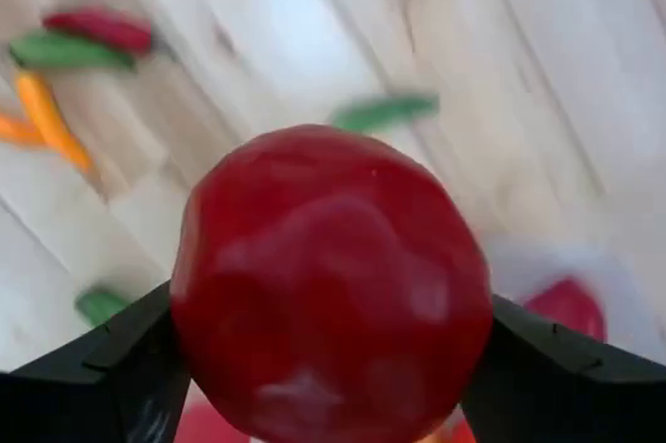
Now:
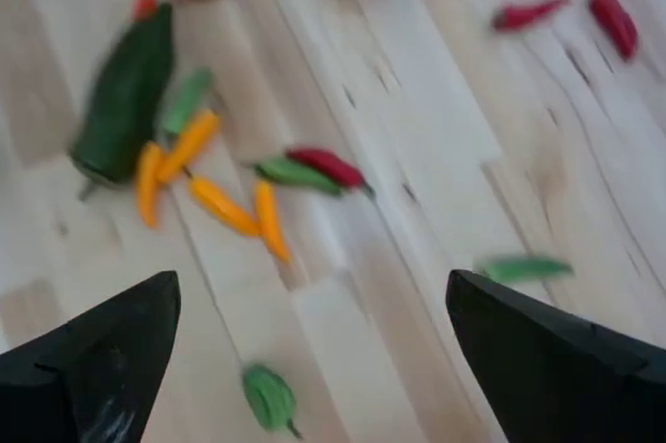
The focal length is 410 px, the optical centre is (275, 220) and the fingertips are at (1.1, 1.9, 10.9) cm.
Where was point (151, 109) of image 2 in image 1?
out of view
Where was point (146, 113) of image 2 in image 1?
out of view
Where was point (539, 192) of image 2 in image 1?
[398, 2]
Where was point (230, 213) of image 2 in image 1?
out of view
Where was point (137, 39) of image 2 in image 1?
out of view
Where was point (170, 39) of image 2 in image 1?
out of view
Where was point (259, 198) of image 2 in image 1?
[26, 97]
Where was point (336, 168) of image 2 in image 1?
[113, 31]
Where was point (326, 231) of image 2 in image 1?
[129, 118]
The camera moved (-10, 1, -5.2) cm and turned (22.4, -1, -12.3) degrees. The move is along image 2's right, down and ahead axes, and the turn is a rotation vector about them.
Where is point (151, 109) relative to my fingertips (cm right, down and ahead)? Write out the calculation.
Same point in image 1: out of view, so can't triangulate
Depth ≈ 26.6 cm
Right of the camera = (x - centre x) × depth / focal length = (151 - 275) × 26.6 / 410 = -8.0 cm
Down from the camera = (y - centre y) × depth / focal length = (109 - 220) × 26.6 / 410 = -7.2 cm
From the fingertips = (right, down, depth) - fingertips = (-8.0, -7.2, 26.6) - (1.1, 1.9, 10.9) = (-9.1, -9.1, 15.7) cm
Between the fingers? no
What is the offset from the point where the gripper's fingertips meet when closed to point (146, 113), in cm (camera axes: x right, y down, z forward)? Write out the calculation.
Same point in image 1: out of view, so can't triangulate
Depth ≈ 26.1 cm
Right of the camera = (x - centre x) × depth / focal length = (146 - 275) × 26.1 / 410 = -8.2 cm
Down from the camera = (y - centre y) × depth / focal length = (113 - 220) × 26.1 / 410 = -6.8 cm
From the fingertips = (right, down, depth) - fingertips = (-8.2, -6.8, 26.1) - (1.1, 1.9, 10.9) = (-9.3, -8.7, 15.2) cm
Between the fingers? no
